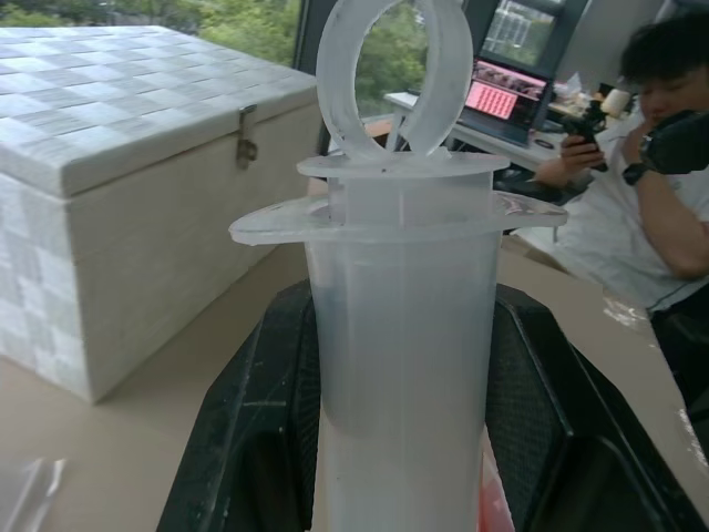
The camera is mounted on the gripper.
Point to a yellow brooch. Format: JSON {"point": null}
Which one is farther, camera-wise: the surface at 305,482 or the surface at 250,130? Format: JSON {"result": "surface at 250,130"}
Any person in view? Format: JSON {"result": true}
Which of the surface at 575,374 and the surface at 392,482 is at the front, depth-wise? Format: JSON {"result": "surface at 575,374"}
